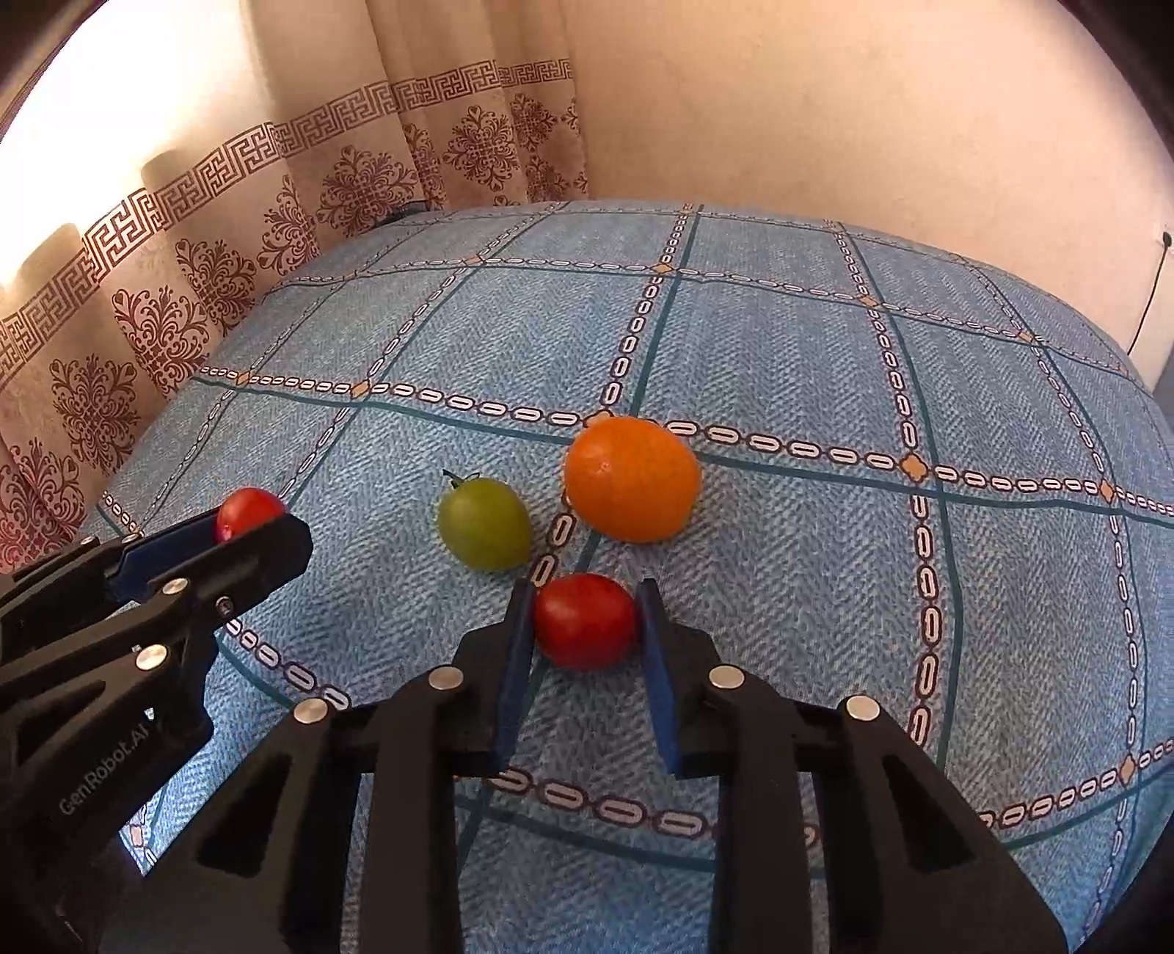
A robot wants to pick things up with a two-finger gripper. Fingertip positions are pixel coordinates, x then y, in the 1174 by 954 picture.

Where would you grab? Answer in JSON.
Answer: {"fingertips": [[535, 455], [747, 540]]}

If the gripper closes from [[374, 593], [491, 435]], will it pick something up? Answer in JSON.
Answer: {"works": false, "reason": "slips"}

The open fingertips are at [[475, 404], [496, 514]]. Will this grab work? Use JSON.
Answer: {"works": false, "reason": "finger_hits_object"}

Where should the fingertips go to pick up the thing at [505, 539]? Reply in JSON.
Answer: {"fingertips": [[427, 627], [542, 451]]}

